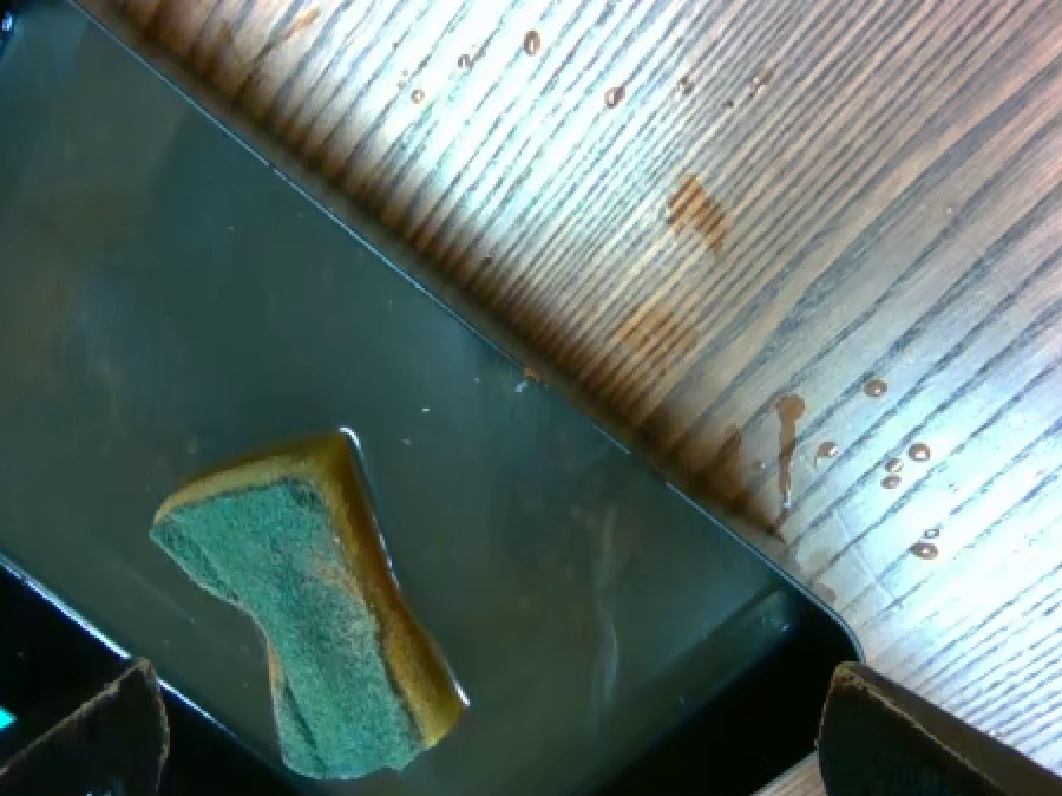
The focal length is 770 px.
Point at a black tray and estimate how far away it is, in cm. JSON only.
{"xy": [74, 308], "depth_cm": 21.8}
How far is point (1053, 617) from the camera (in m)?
0.196
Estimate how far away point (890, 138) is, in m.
0.167
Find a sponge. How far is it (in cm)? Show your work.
Pixel: (267, 532)
Endpoints: (240, 464), (372, 769)
Apparent size = sqrt((372 - 240)^2 + (769 - 464)^2) = 332 px
True size ≈ 9.5 cm
Depth = focal length * true size / apparent size = 770 * 9.5 / 332 = 22.0 cm
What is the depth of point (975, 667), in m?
0.205
